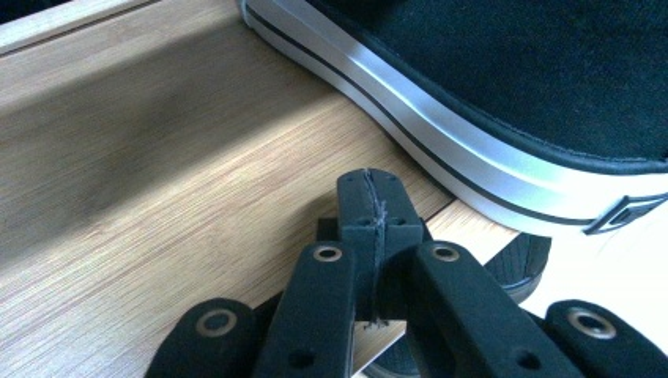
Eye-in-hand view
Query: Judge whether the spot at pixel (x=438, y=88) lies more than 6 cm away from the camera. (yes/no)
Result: yes
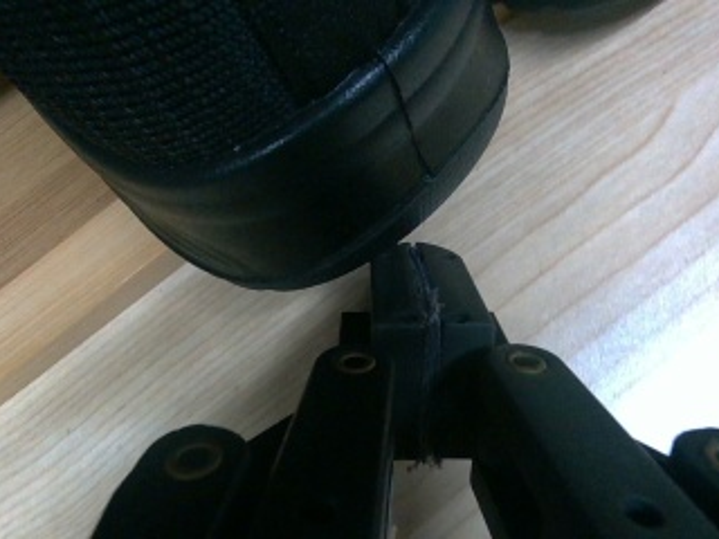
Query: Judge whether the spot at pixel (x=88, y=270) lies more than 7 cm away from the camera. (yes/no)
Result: yes
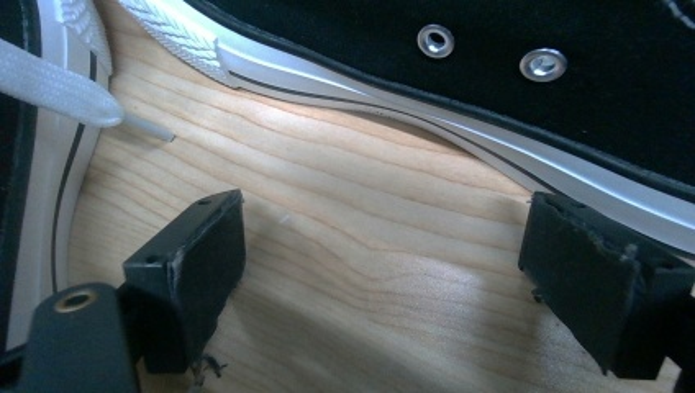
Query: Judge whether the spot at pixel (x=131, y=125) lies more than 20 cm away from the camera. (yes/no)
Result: no
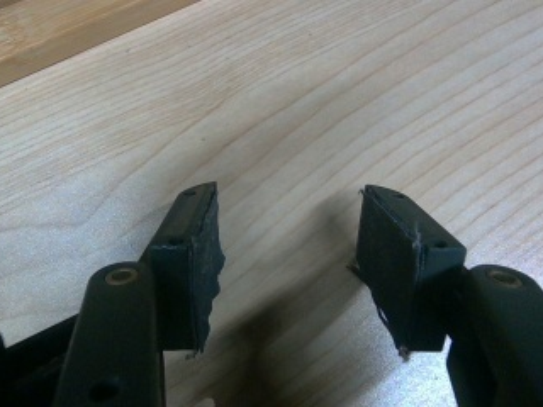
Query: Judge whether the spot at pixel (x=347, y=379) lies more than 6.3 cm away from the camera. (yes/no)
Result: yes
